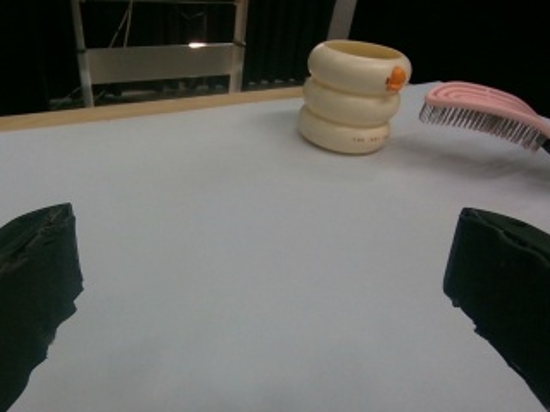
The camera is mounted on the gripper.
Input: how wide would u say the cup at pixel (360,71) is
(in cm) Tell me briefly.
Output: From the image, the width of the cup at pixel (360,71) is estimated at 9.7 centimetres.
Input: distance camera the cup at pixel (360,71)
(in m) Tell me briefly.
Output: The cup at pixel (360,71) appears at a camera distance of 0.350 metres.
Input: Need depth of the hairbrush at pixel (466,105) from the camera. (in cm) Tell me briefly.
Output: Along the camera's viewing axis, the hairbrush at pixel (466,105) is 35.8 centimetres out.
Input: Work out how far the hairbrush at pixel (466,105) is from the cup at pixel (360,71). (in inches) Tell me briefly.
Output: The distance from the hairbrush at pixel (466,105) to the cup at pixel (360,71) is 4.4 inches.
